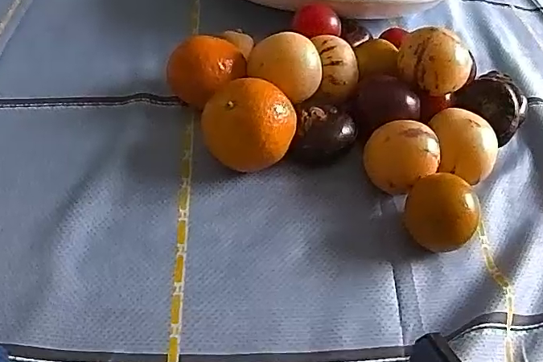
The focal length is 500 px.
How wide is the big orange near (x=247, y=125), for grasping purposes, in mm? 45 millimeters
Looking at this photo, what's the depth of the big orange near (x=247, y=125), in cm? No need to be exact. 23 centimeters
